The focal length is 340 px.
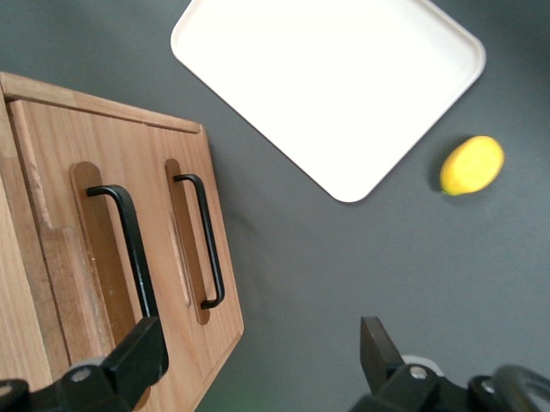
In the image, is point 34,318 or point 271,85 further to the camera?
point 271,85

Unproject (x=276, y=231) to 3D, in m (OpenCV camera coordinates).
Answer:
(0.003, 0.040, 0.530)

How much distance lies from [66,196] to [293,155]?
12.47 inches

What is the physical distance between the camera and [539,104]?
1.391ft

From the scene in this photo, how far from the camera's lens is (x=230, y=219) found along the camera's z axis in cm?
54.6

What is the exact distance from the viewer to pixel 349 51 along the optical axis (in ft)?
1.53

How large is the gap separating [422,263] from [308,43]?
13.99 inches

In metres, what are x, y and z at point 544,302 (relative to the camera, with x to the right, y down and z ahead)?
(0.367, 0.132, 0.453)

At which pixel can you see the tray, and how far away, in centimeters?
[332,79], 47.6 centimeters

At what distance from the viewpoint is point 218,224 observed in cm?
52.8

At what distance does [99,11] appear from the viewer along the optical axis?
551 millimetres

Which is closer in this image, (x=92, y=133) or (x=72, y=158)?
(x=72, y=158)

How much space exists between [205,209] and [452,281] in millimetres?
359

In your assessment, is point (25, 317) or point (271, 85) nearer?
point (25, 317)

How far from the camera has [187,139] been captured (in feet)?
1.55

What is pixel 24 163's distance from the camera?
232 millimetres

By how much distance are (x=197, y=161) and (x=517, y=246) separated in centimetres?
45.8

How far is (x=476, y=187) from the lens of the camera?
41.9 cm

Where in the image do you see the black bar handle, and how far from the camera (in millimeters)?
(129,246), 266 millimeters
